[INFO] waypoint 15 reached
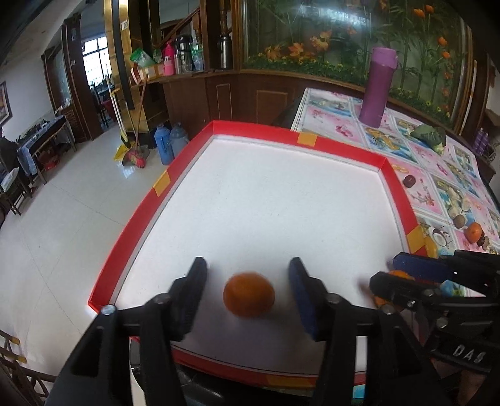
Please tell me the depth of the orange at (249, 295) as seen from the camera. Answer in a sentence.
The z-distance from the camera to the orange at (249, 295) is 10.5 cm.
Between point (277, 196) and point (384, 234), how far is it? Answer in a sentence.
The direct distance between point (384, 234) and point (277, 196) works out to 12.3 cm.
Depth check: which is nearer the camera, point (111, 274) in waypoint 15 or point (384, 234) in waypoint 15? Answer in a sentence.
The nearer to the camera, of point (111, 274) in waypoint 15 and point (384, 234) in waypoint 15, is point (111, 274) in waypoint 15.
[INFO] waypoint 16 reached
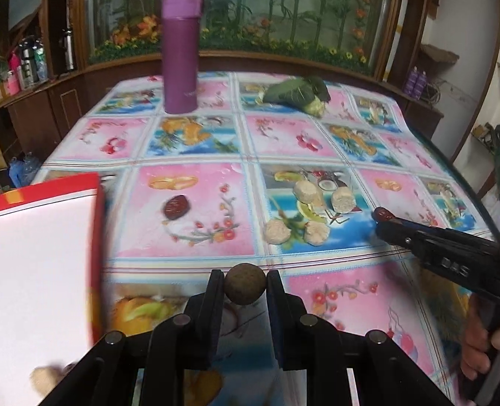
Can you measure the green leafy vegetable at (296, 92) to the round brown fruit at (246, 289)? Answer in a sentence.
A string stretched from the green leafy vegetable at (296, 92) to the round brown fruit at (246, 289) would measure 40.7 cm.
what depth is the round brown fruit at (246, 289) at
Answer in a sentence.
The camera sees the round brown fruit at (246, 289) at a depth of 11.8 cm.
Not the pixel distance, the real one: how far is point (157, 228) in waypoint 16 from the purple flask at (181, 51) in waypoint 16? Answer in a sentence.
A straight line from point (157, 228) in waypoint 16 to the purple flask at (181, 51) in waypoint 16 would be 28.2 cm long.
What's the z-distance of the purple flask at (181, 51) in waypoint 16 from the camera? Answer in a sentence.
From where the picture was taken, the purple flask at (181, 51) in waypoint 16 is about 29.3 cm away.
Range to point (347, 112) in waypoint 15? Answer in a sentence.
In camera coordinates, point (347, 112) in waypoint 15 has a depth of 43.4 cm.
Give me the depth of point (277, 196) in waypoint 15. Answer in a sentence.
The distance between the camera and point (277, 196) in waypoint 15 comes out to 19.1 cm.
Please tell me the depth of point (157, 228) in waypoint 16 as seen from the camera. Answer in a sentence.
Looking through the camera, point (157, 228) in waypoint 16 is about 19.7 cm away.
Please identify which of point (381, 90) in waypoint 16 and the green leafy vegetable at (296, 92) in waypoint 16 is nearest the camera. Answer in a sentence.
When point (381, 90) in waypoint 16 and the green leafy vegetable at (296, 92) in waypoint 16 are compared by distance to the camera, the closer is the green leafy vegetable at (296, 92) in waypoint 16.
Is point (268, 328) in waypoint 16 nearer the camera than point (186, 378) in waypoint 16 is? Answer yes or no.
no
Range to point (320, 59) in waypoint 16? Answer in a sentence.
The estimated depth of point (320, 59) in waypoint 16 from the camera is 112.2 cm.
